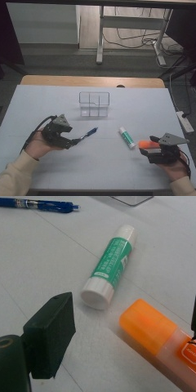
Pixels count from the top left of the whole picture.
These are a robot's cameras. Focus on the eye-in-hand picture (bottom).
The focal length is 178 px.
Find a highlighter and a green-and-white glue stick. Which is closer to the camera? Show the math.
Highlighter: at (156, 331), depth ≈ 12.2 cm
Green-and-white glue stick: at (112, 265), depth ≈ 15.3 cm
Depths: 12.2 < 15.3
Answer: highlighter
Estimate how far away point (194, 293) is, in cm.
16.8
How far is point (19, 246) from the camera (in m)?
0.206
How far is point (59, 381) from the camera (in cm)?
11.9
